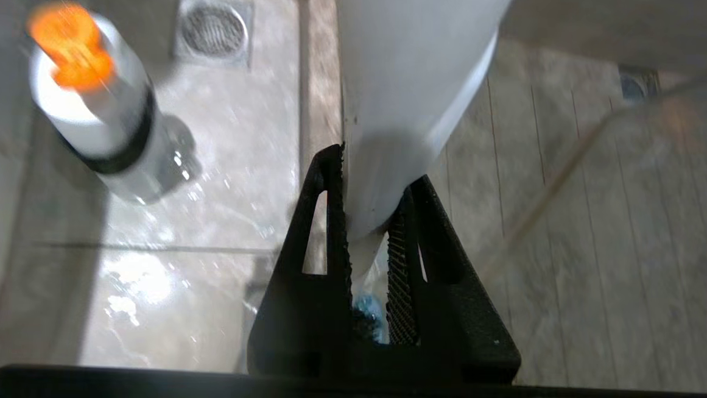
the floor drain at column 214, row 27_width: 3 inches
the floor drain at column 214, row 27 to the orange cap at column 64, row 33 dist: 13 inches
